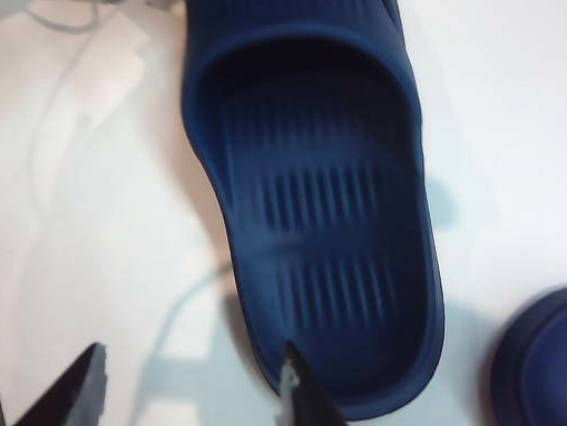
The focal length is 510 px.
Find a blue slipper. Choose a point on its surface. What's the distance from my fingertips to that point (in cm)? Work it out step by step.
Where the fingertips would meet: at (194, 354), depth: about 9.6 cm
Blue slipper: at (303, 108), depth: about 25.8 cm
Forward = object depth - fingertip depth = 25.8 - 9.6 = 16.2 cm
Right of the fingertips: about 4.1 cm
Down from the fingertips: about -6.2 cm
Distance = sqrt(forward^2 + right^2 + down^2) = sqrt(16.2^2 + 4.1^2 + (-6.2)^2) = 17.8 cm
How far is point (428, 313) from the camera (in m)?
0.205
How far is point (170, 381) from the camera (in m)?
0.240
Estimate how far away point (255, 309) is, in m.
0.221
